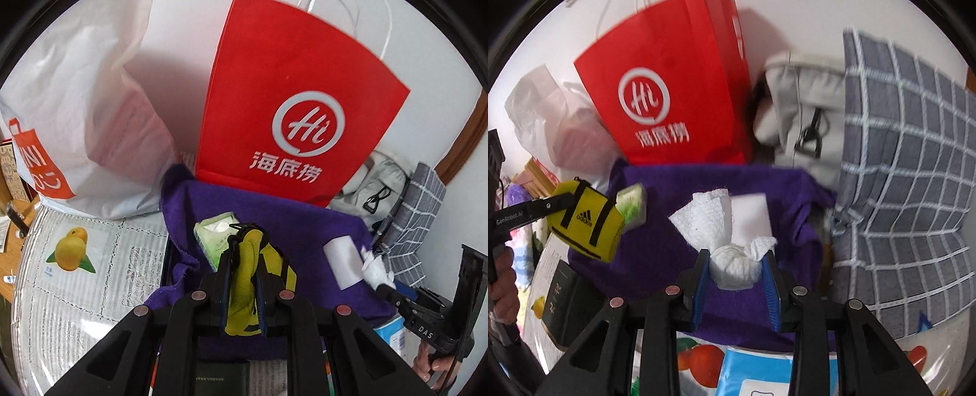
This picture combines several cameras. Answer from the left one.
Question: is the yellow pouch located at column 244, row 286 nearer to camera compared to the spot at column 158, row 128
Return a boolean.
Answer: True

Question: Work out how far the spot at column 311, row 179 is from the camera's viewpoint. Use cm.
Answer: 24.8 cm.

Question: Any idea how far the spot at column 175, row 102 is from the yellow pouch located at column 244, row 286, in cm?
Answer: 28.8 cm.

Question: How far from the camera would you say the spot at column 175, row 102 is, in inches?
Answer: 10.0 in.

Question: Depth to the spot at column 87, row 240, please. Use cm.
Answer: 18.4 cm.

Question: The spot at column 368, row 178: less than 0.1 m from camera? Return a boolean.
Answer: False

